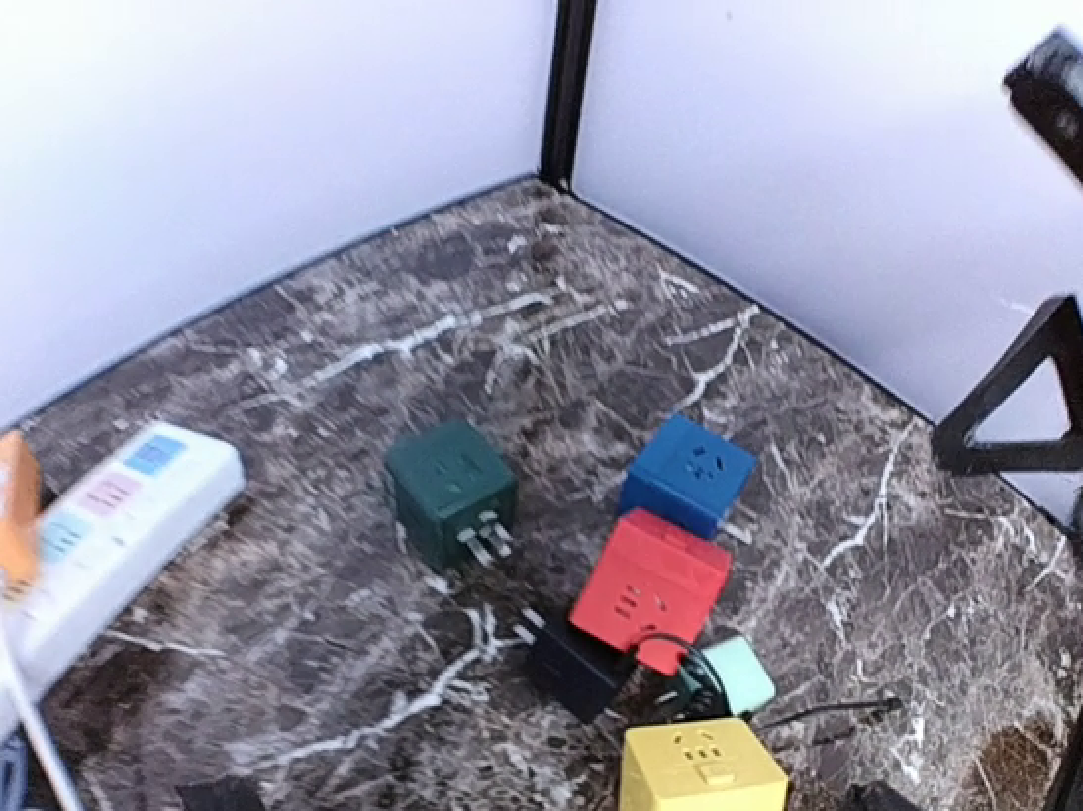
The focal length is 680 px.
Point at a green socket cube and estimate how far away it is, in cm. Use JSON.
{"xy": [454, 489], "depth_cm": 35.7}
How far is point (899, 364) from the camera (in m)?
0.582
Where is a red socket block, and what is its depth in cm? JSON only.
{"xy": [656, 582], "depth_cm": 31.9}
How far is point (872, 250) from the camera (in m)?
0.543
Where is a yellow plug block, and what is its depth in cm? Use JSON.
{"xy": [699, 782], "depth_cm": 25.2}
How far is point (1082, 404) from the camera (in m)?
0.194
